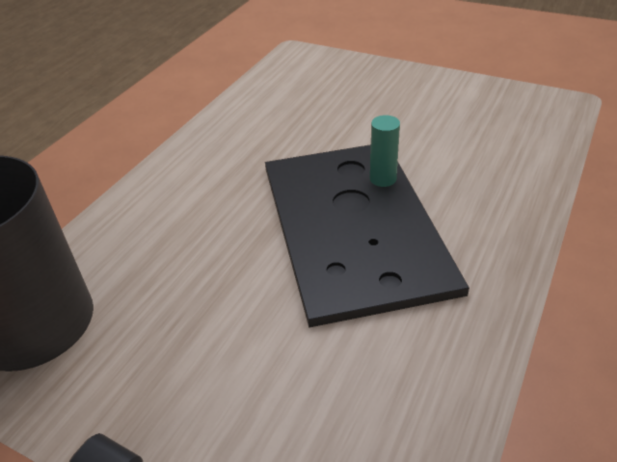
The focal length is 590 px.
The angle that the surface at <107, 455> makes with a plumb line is 87°.
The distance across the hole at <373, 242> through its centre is 0.9 centimeters.
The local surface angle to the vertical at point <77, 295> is 0°.
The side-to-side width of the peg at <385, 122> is 2.6 centimeters.
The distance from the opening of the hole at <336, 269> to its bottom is 0.4 centimeters.
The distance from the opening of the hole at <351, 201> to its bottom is 0.4 centimeters.
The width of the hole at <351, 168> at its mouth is 2.7 centimeters.
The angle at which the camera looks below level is 42°.
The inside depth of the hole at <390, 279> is 0.5 centimeters.
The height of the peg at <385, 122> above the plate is 6.2 centimeters.
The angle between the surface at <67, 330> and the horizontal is 90°.
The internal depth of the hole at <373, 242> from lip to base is 0.6 centimeters.
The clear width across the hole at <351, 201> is 3.4 centimeters.
